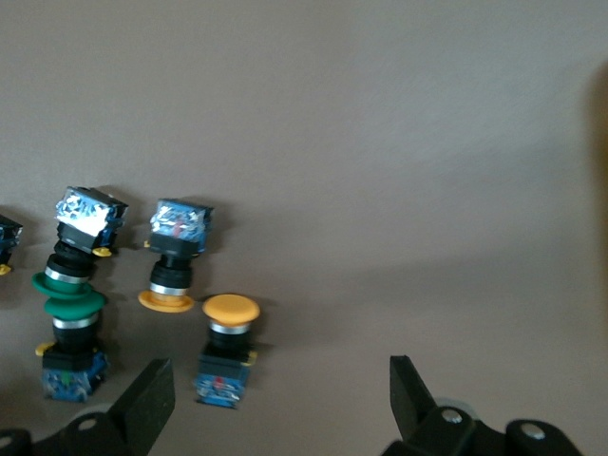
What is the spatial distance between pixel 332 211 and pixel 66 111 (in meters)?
0.214

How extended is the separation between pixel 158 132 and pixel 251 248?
0.365 ft

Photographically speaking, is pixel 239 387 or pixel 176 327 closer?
pixel 239 387

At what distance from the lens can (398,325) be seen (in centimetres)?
28.9

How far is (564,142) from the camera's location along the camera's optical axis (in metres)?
0.266

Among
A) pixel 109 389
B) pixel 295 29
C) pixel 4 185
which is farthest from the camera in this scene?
pixel 109 389

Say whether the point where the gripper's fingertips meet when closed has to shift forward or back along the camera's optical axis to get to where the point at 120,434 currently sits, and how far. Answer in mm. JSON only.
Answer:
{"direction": "back", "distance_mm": 56}

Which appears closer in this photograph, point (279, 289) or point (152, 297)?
point (152, 297)

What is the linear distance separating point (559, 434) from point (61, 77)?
345 millimetres

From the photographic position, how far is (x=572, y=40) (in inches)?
10.11

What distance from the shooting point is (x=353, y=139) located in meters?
0.270

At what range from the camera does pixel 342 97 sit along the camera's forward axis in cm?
26.6

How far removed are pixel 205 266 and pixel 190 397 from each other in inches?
4.45

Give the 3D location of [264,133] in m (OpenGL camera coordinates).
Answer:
(-0.031, 0.071, -0.272)

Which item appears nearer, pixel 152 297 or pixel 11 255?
pixel 152 297

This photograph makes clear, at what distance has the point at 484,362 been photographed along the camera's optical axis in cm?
29.0

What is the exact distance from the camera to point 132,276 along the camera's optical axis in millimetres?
291

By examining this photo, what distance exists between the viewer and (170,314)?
295 millimetres

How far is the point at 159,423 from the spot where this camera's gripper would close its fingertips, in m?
0.054

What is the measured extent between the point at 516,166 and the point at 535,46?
85 mm

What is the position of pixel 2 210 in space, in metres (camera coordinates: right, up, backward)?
(-0.238, 0.015, -0.286)

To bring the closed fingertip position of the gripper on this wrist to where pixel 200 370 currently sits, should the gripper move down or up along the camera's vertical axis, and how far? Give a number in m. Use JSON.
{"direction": "down", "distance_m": 0.044}

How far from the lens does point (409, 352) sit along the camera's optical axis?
291 millimetres

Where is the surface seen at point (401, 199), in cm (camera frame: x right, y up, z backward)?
(7.1, 2.2, -27.6)

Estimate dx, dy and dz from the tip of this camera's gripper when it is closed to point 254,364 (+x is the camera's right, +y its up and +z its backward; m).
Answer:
(-0.031, -0.050, -0.133)

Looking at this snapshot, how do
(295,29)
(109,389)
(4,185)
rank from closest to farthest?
(295,29), (4,185), (109,389)

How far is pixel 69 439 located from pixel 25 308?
0.854 feet
